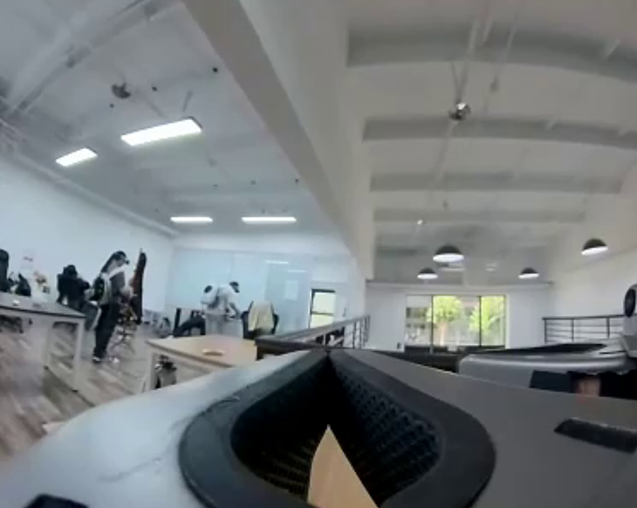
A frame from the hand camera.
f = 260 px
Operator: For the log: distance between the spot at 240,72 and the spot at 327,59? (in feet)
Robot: 3.7
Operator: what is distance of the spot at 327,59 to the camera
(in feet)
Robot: 5.7
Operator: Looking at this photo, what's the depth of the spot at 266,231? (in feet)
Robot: 21.0
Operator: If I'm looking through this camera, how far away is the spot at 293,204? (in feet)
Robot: 19.9
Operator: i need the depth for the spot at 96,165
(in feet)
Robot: 14.1
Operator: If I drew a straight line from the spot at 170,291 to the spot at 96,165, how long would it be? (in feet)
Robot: 11.3
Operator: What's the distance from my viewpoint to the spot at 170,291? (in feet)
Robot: 20.0
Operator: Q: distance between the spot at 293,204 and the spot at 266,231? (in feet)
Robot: 3.3
